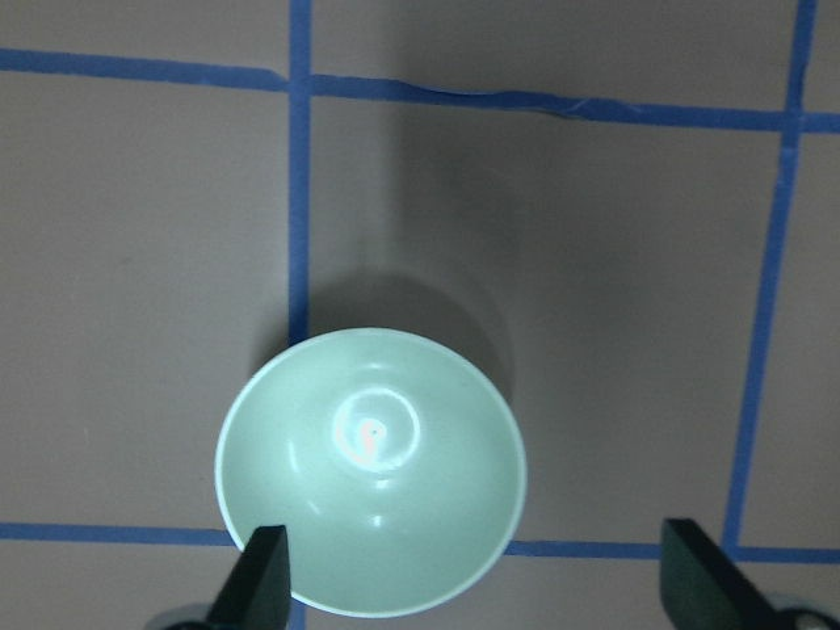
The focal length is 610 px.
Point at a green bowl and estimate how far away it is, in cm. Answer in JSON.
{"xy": [372, 442], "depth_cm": 30.8}
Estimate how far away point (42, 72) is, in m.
0.277
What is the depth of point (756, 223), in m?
0.308
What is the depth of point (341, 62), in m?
0.283
